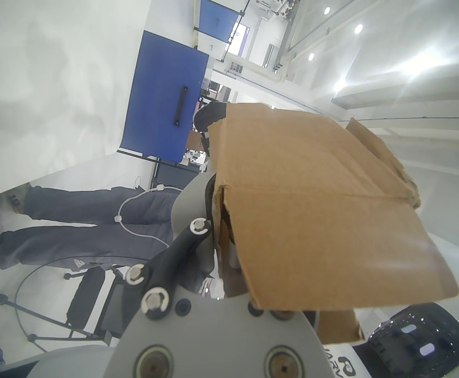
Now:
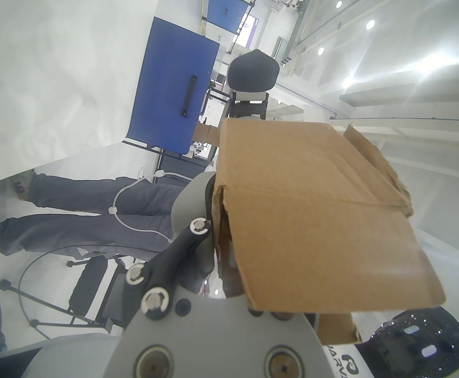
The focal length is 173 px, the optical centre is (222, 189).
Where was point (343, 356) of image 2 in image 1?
[340, 358]
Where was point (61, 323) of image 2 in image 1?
[59, 336]
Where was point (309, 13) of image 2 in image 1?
[298, 20]
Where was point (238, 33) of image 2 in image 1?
[230, 42]
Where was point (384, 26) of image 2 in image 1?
[373, 29]
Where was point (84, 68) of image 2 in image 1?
[75, 84]
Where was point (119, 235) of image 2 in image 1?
[116, 245]
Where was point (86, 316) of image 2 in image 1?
[84, 329]
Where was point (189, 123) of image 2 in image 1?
[182, 132]
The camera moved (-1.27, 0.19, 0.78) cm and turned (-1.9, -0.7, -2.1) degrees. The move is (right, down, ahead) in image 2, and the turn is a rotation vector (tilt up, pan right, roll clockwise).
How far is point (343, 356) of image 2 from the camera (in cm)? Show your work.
In image 1: (340, 358)
Lens distortion: too large to triangulate
Estimated depth ≈ 26.9 cm
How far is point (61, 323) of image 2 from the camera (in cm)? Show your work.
In image 1: (59, 336)
Lens distortion: too large to triangulate
Estimated depth ≈ 112.8 cm
